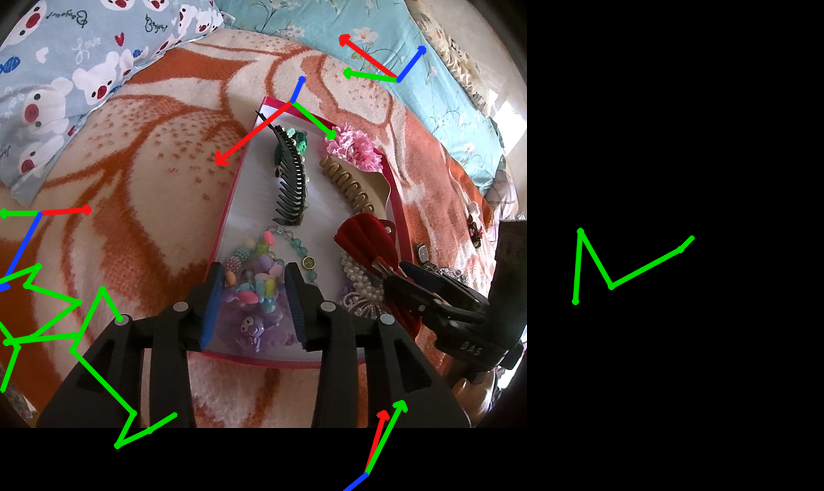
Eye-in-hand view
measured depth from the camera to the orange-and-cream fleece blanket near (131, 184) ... 15.7 cm
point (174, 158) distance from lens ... 18.3 cm
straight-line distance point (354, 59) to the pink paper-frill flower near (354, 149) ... 34.2 cm
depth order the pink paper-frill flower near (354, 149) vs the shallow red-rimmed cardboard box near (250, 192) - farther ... The pink paper-frill flower
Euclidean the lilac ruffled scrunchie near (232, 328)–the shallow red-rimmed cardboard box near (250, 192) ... 11.7 cm
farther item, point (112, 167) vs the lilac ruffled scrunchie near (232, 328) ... Point (112, 167)
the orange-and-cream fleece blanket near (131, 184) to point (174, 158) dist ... 5.0 cm
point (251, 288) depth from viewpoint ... 11.8 cm
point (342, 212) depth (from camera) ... 21.2 cm
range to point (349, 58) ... 35.0 cm
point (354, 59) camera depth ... 34.7 cm
